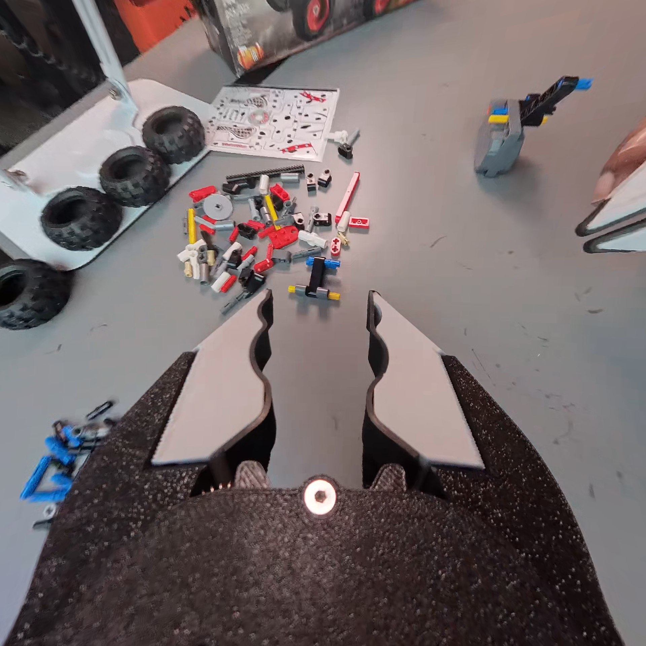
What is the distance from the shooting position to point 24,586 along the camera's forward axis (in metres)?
0.155

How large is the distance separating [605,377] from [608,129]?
230mm

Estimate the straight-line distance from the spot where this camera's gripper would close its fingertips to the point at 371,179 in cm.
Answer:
15.2

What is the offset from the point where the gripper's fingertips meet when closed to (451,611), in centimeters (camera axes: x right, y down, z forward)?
(1.9, 5.6, -11.3)

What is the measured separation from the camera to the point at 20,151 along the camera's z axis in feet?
0.959

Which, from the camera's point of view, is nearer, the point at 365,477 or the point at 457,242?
the point at 365,477

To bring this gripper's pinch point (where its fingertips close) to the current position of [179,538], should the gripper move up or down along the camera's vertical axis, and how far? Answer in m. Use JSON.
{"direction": "down", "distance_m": 0.051}

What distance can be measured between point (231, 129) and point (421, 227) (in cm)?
21.7

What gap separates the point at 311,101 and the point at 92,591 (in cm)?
36.9

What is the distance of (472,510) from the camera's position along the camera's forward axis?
54 millimetres

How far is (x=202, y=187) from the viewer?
0.838ft

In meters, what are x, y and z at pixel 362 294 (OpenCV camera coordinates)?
(0.030, -0.021, 0.204)

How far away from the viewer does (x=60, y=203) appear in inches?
8.77

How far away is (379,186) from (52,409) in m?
0.305

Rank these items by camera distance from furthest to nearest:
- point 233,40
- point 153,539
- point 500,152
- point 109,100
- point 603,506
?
point 109,100, point 233,40, point 500,152, point 603,506, point 153,539

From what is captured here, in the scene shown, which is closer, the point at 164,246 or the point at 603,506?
the point at 603,506

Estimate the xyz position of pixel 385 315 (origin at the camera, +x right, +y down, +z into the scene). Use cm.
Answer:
(2.6, -0.3, 11.4)

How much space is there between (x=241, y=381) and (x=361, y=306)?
0.439 ft

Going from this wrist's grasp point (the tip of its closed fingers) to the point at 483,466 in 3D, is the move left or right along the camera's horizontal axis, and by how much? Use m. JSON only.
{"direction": "right", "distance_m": 0.036}

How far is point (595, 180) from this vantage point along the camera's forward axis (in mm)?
222

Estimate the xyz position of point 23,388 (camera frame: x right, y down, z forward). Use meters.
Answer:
(-0.219, 0.048, 0.198)

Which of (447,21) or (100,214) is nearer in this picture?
(100,214)

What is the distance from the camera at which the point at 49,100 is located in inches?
57.95

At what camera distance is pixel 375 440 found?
0.242ft

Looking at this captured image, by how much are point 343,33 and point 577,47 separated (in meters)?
0.251

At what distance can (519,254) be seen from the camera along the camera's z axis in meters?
0.205

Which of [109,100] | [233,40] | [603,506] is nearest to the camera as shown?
[603,506]
